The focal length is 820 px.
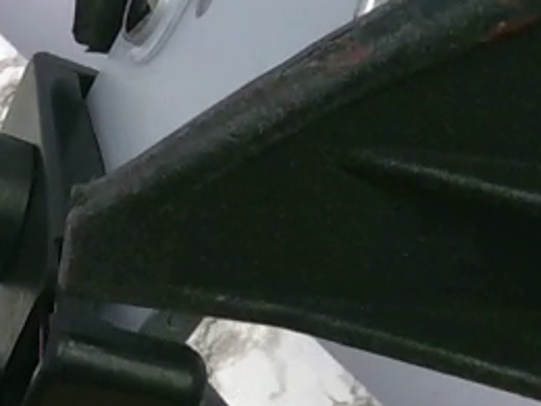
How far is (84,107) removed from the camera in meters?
0.156

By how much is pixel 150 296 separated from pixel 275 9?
4.2cm

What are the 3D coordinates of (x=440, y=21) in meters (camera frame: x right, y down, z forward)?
(0.016, -0.017, 0.085)

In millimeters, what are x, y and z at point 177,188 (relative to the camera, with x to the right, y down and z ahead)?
(-11, -2, 92)

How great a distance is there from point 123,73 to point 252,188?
0.210ft

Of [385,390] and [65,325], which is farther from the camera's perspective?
[385,390]

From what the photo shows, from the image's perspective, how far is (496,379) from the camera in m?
0.104

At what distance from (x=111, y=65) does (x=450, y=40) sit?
8.5 centimetres

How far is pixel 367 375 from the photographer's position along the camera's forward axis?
61.4 centimetres

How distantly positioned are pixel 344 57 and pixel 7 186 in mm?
71

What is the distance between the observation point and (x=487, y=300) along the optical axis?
105mm

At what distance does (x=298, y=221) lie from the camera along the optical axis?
0.317ft

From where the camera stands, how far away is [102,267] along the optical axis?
96mm

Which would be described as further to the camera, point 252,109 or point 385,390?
point 385,390

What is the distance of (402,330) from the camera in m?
0.104

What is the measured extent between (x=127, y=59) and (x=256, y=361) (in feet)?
1.184

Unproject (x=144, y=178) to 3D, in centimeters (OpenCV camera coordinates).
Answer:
(-1.4, -0.3, 9.2)

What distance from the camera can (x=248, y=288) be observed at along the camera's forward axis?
100 millimetres

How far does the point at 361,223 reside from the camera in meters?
0.098

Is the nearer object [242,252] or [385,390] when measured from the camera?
[242,252]
